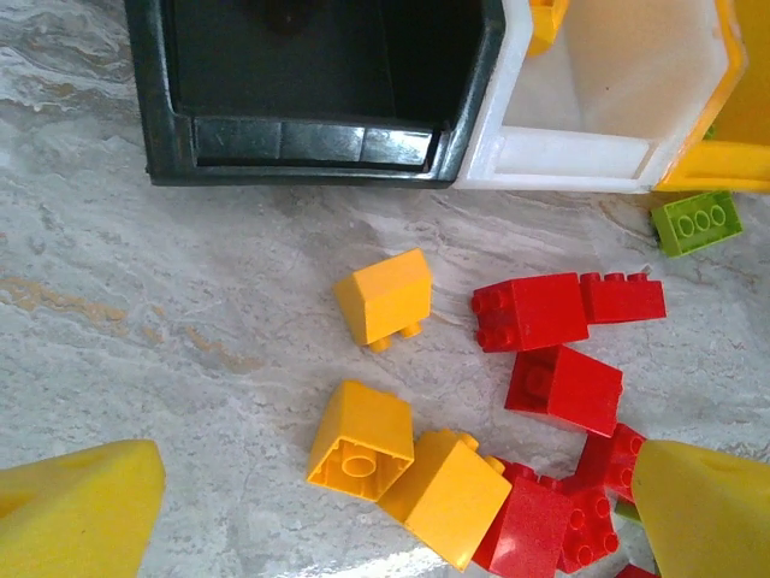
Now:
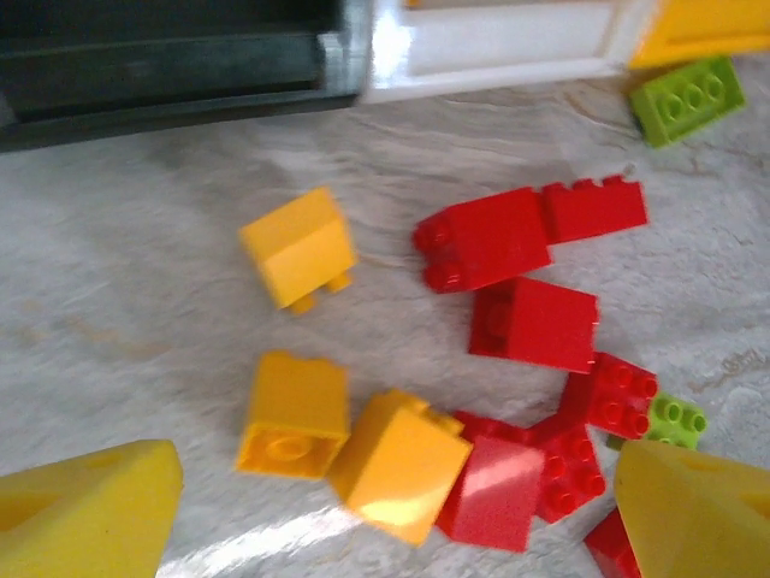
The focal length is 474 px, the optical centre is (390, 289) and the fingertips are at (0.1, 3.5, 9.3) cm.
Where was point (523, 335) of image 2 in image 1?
[561, 395]
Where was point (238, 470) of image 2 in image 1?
[307, 482]
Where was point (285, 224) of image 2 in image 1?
[388, 274]
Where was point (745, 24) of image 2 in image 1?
[743, 170]
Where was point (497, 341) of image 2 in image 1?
[534, 399]
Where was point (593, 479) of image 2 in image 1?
[608, 536]
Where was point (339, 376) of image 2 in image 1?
[407, 408]
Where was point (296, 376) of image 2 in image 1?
[372, 403]
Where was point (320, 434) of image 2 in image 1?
[392, 454]
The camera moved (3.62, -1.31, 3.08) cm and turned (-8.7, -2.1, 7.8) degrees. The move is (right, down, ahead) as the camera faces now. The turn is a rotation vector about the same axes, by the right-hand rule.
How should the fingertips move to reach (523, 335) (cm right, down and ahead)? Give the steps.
In image 1: (561, 395)
Lens distortion: small
With the camera's turn undone = (561, 395) rotated by (8.7, 2.1, -7.8) degrees = (585, 297)
Shift in x = 585 - 523 = 62 px
Pixels from centre = 585 - 390 = 195 px
Depth = (focal length × move right - pixels from centre × move ahead) / shift = (474 × 3.62 - 195 × 3.08) / 62 = (1715.88 - 600.6) / 62 = 1115.28 / 62 = 18.0 cm
Right of the camera = (x - centre x) × depth / focal length = (523 - 390) × 18.0 / 474 = 5.1 cm
Down from the camera = (y - centre y) × depth / focal length = (335 - 289) × 18.0 / 474 = 1.7 cm
From the fingertips = (right, down, depth) - fingertips = (5.1, 1.7, 18.0) - (0.1, 3.5, 9.3) = (5.0, -1.8, 8.7) cm
Between the fingers? no
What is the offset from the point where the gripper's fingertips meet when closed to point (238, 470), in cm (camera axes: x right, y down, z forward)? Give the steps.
In image 1: (307, 482)
Lens distortion: small
With the camera's turn undone = (307, 482) rotated by (8.7, 2.1, -7.8) degrees = (349, 410)
Shift in x = 349 - 238 = 111 px
Pixels from centre = 349 - 390 = -41 px
Depth = (focal length × move right - pixels from centre × move ahead) / shift = (474 × 3.62 - (-41) × 3.08) / 111 = (1715.88 - (-126.28)) / 111 = 1842.16 / 111 = 16.6 cm
Right of the camera = (x - centre x) × depth / focal length = (238 - 390) × 16.6 / 474 = -5.3 cm
Down from the camera = (y - centre y) × depth / focal length = (470 - 289) × 16.6 / 474 = 6.3 cm
From the fingertips = (right, down, depth) - fingertips = (-5.3, 6.3, 16.6) - (0.1, 3.5, 9.3) = (-5.4, 2.8, 7.3) cm
Between the fingers? no
